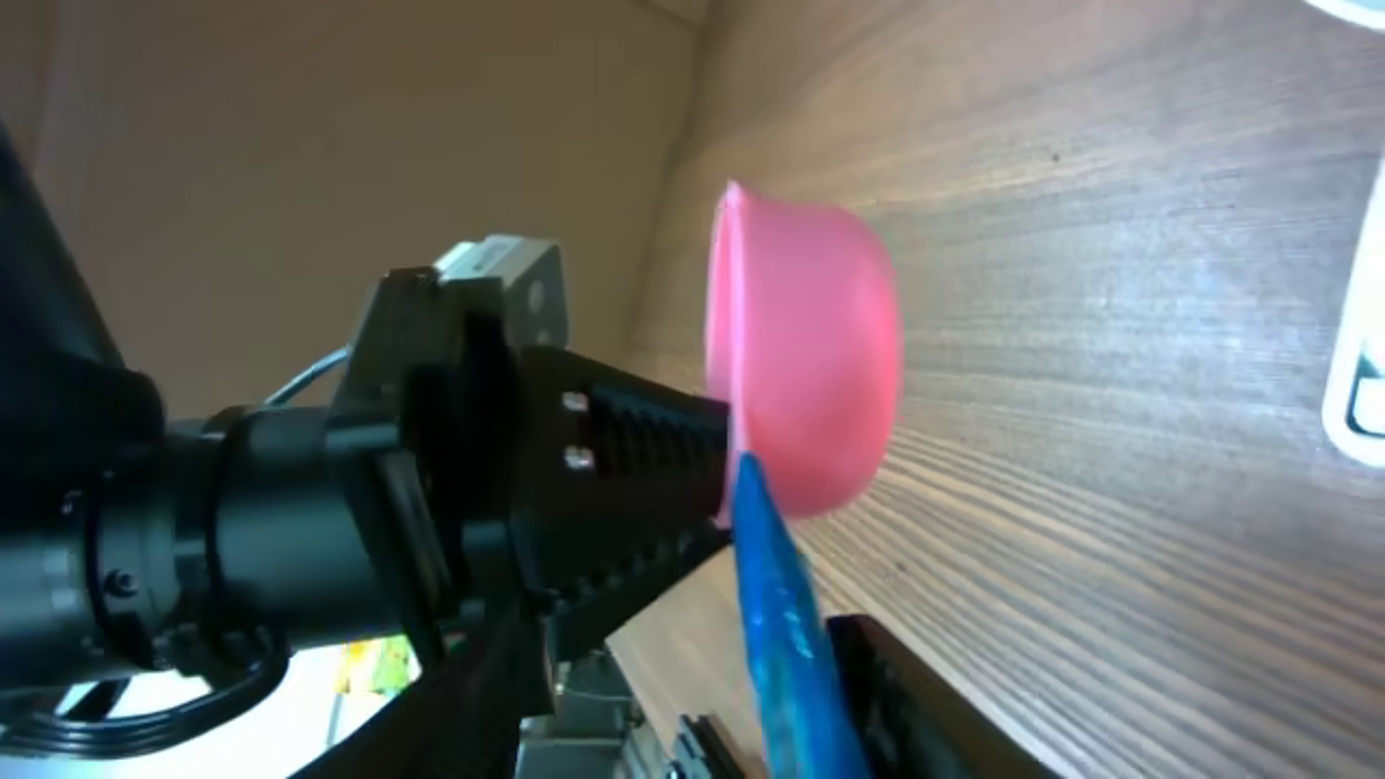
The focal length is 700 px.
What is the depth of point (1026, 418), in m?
0.292
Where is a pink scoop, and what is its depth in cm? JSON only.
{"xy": [801, 291], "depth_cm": 13.2}
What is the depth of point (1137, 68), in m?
0.277
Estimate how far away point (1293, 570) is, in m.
0.198
